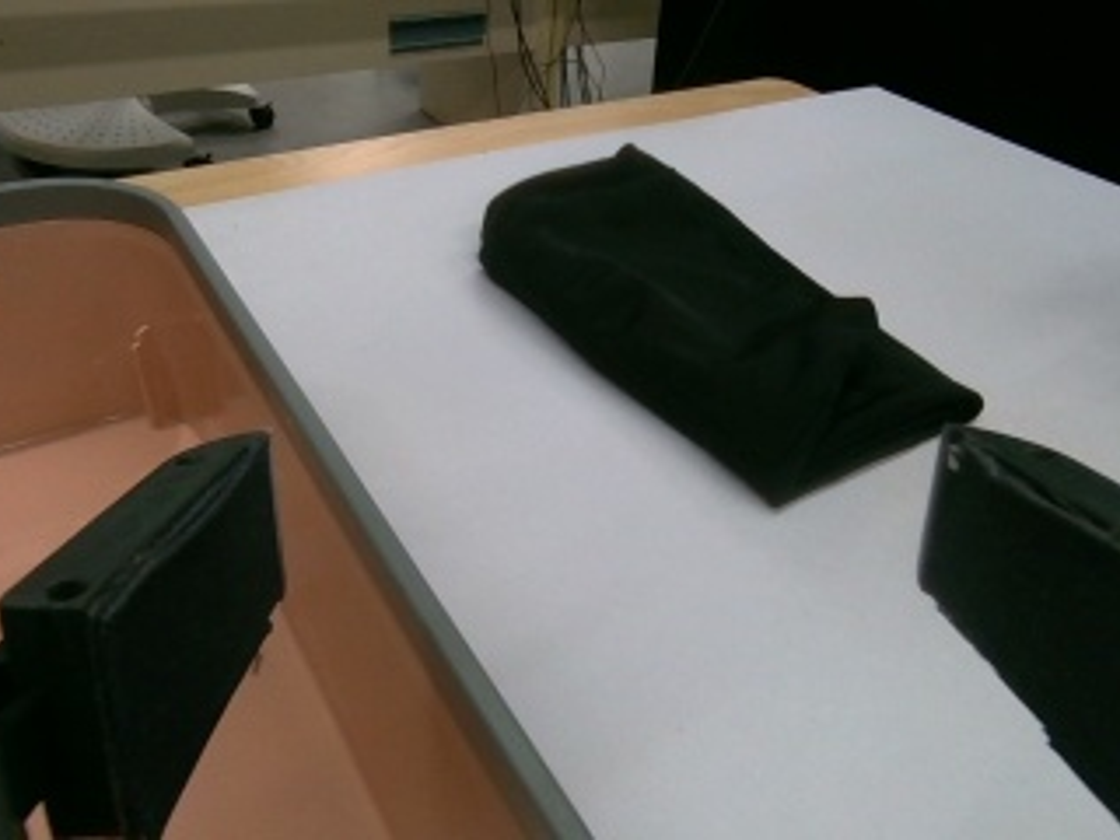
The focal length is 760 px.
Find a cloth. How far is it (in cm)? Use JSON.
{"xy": [719, 344], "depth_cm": 30.3}
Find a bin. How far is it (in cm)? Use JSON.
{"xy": [306, 456], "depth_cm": 15.9}
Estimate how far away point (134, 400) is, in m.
0.275
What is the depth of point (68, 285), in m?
0.239
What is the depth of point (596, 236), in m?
0.363
